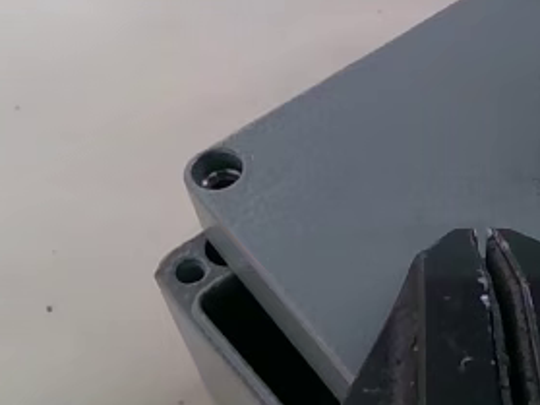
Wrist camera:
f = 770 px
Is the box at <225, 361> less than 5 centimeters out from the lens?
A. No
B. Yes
A
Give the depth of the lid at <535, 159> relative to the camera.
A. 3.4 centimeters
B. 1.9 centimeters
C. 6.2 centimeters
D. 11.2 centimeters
D
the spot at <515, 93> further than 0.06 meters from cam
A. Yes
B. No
A
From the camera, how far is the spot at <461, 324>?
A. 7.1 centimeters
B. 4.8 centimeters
A
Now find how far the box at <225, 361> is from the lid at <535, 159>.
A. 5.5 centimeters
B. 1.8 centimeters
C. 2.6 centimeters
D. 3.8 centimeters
A
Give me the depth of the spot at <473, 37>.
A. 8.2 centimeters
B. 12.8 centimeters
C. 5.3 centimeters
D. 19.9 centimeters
B
